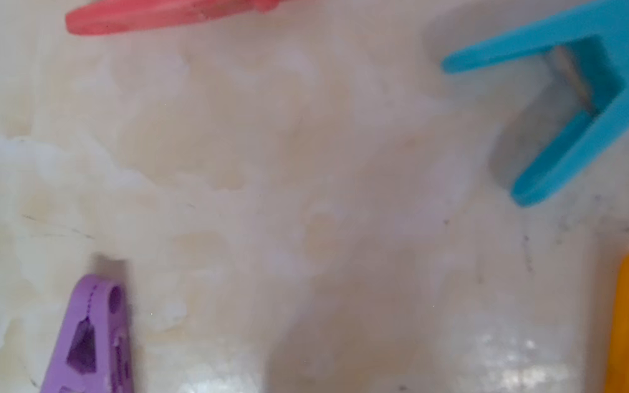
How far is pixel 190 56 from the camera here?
0.097m

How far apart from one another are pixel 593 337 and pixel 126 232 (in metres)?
0.109

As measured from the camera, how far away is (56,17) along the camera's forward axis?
99 millimetres

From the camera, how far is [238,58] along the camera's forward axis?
96 mm

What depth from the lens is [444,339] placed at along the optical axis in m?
0.098

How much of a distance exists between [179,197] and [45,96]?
0.142 ft

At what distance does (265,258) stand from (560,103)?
0.223 ft

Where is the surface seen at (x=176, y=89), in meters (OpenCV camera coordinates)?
(-0.033, -0.024, 0.098)

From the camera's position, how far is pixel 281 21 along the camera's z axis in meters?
0.094

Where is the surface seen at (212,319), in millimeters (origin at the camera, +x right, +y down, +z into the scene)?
(-27, 29, 104)

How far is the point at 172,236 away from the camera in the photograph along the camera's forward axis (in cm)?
10.2

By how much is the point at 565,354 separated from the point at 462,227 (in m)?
0.033

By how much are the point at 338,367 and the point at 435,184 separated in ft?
0.152

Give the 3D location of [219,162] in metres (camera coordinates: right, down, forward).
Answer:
(-0.023, -0.007, 0.099)

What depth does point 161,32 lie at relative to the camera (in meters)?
0.097

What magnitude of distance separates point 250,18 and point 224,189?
0.120 ft

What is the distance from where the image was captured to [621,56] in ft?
0.260

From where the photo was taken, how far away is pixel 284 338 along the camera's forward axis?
4.02 inches
